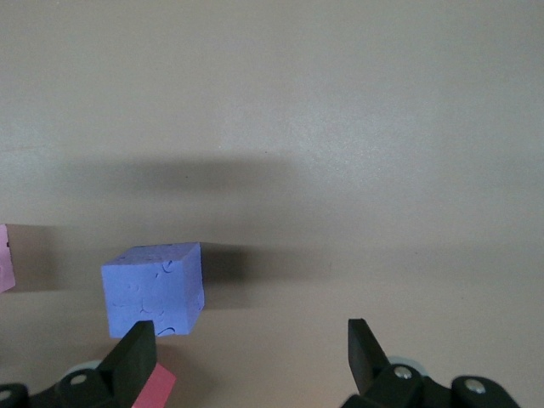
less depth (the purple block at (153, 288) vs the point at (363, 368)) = the point at (363, 368)
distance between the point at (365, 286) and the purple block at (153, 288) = 19.0 centimeters
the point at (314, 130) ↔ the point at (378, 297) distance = 16.9 centimeters
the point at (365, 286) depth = 31.2 centimeters
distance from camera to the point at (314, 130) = 29.3 centimeters
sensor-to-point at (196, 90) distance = 28.7 centimeters
